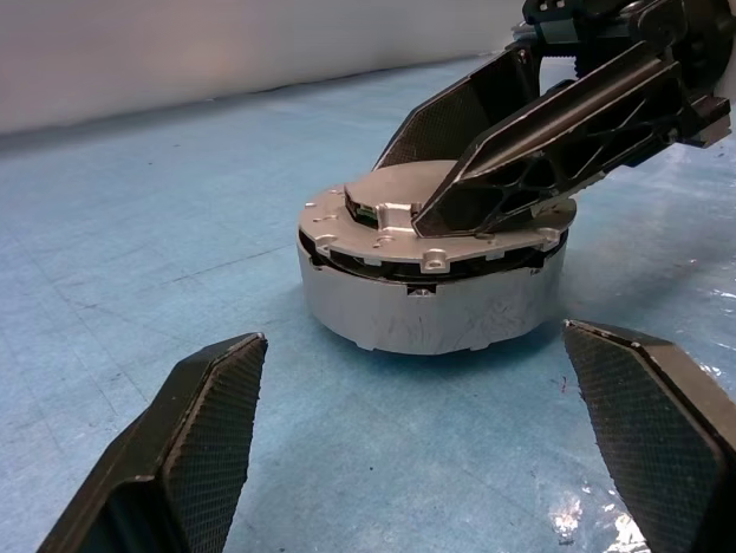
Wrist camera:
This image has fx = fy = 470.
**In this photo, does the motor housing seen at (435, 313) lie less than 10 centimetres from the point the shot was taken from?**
No.

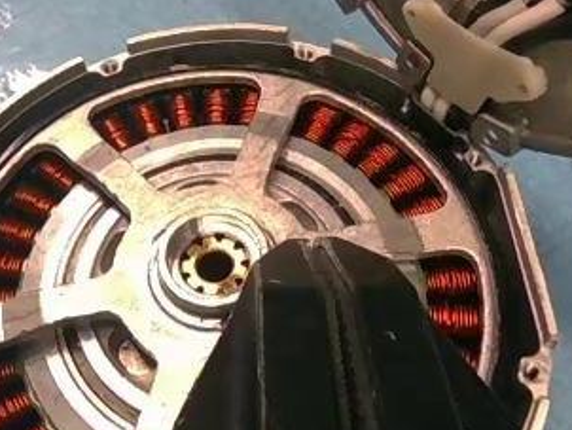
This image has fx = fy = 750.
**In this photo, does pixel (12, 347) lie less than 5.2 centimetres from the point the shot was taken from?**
No.

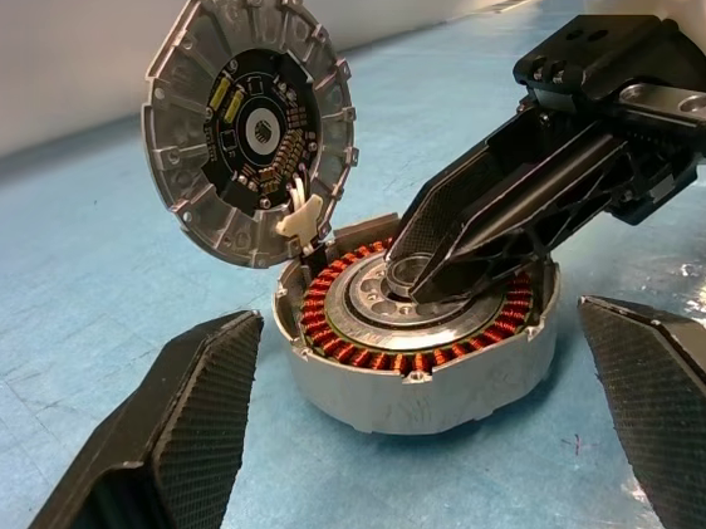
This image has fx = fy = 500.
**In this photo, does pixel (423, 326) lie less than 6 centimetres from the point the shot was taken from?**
No.

